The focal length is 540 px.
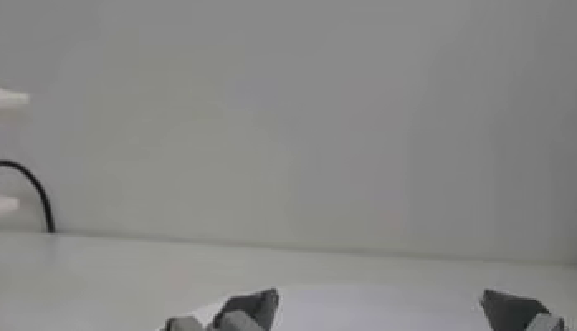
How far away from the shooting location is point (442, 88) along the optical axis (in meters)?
0.59

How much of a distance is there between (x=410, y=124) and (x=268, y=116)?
0.525 feet

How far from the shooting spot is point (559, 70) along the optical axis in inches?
22.38

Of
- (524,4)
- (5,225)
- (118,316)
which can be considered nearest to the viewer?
(118,316)

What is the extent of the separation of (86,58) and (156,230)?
208 millimetres

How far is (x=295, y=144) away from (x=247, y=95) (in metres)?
0.08

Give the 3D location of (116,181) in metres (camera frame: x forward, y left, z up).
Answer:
(0.654, 0.195, -0.018)

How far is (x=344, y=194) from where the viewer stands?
62.3 centimetres

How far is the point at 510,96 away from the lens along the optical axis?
0.58 meters

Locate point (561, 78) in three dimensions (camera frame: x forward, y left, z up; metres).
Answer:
(0.570, -0.304, 0.097)

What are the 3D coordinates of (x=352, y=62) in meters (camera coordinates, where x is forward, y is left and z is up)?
(0.593, -0.072, 0.113)

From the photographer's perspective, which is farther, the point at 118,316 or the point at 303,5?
the point at 303,5

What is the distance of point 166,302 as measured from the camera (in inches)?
19.69

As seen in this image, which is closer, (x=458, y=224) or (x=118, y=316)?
(x=118, y=316)

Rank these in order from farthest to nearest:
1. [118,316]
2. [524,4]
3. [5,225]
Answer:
[5,225]
[524,4]
[118,316]

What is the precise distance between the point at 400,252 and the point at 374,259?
1.39 inches

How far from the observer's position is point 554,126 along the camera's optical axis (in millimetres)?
581

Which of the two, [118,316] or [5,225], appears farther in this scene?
[5,225]

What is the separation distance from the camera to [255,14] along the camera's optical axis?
0.60 metres

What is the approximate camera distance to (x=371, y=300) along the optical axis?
0.49 metres

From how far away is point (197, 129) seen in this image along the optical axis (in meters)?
0.63

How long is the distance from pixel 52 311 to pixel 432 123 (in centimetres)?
41.4

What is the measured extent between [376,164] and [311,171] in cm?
7.4
